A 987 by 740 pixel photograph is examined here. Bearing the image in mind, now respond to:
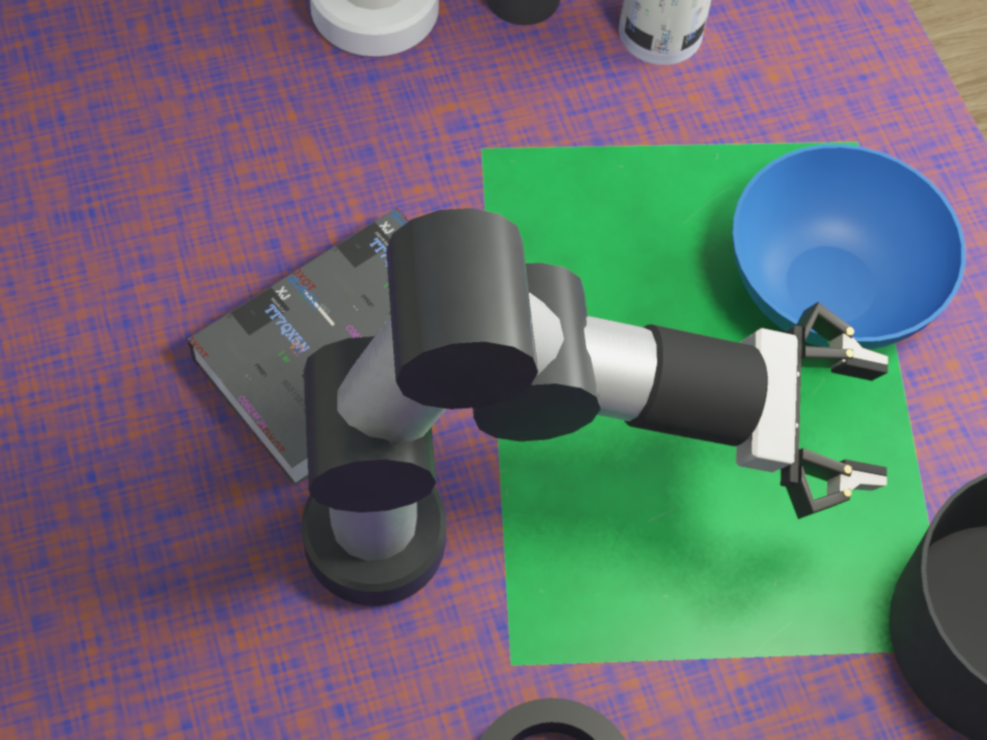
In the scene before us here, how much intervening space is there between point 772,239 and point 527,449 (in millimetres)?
259

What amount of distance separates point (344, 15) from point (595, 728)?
609 millimetres

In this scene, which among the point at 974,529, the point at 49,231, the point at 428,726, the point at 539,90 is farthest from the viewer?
the point at 539,90

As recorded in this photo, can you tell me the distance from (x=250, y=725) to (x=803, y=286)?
0.527m

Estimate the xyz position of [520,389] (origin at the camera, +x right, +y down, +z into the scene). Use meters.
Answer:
(0.014, 0.011, 0.915)

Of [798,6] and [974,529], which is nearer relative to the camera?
[974,529]

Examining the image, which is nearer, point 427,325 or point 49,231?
point 427,325

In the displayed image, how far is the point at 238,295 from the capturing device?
4.188ft

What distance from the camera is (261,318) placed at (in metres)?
1.232

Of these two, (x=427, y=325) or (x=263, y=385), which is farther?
(x=263, y=385)

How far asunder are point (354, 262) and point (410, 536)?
22.8cm

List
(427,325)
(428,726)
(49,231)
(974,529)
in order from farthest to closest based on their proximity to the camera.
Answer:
(49,231)
(974,529)
(428,726)
(427,325)

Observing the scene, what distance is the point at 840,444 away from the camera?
1.237m

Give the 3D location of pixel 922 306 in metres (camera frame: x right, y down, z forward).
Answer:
(0.319, -0.047, 1.262)

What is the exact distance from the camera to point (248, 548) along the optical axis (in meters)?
1.180

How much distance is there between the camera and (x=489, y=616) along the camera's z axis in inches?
45.81

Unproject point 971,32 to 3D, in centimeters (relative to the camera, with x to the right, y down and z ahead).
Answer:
(69.9, -49.5, 248.3)

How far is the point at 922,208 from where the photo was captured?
4.208 ft

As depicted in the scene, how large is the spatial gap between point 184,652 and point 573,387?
1.156ft

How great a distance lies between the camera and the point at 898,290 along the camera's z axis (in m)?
1.290

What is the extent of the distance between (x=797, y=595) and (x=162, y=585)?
439 mm

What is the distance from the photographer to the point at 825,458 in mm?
1057

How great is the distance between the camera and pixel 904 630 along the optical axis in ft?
3.718
